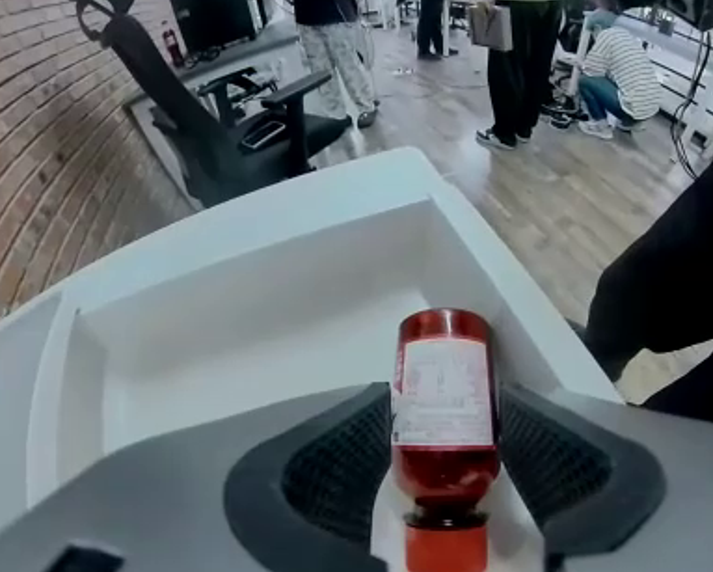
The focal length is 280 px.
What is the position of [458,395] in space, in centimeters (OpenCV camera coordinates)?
(3.8, 4.4, 10.3)

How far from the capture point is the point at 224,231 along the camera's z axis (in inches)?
10.56

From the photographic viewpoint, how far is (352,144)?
1.697 m

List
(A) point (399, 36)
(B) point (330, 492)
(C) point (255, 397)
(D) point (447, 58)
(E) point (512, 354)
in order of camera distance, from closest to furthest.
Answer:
(B) point (330, 492), (E) point (512, 354), (C) point (255, 397), (D) point (447, 58), (A) point (399, 36)

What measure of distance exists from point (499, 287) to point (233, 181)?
38.92 inches

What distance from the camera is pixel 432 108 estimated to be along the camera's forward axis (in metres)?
1.762

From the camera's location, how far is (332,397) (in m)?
0.106

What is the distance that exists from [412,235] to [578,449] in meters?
0.131

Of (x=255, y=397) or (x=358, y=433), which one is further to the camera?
(x=255, y=397)

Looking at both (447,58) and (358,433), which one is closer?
(358,433)

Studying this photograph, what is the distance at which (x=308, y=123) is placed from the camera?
101.8cm

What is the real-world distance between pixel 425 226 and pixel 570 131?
2.004m

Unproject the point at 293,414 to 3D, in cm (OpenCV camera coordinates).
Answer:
(-2.2, 4.2, 9.4)

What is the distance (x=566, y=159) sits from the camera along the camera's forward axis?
1.181m

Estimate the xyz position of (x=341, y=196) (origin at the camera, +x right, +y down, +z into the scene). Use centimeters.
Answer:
(-1.6, -8.2, 25.6)

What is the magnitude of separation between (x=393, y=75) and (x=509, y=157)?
1.742 meters

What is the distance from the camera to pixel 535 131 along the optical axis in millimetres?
1373

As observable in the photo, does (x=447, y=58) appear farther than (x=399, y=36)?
No

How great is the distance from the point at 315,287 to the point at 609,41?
7.056 ft

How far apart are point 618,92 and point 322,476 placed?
2068 millimetres

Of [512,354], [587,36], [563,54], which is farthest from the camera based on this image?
[563,54]

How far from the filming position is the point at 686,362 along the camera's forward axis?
0.558 m

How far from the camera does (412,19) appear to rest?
3057mm
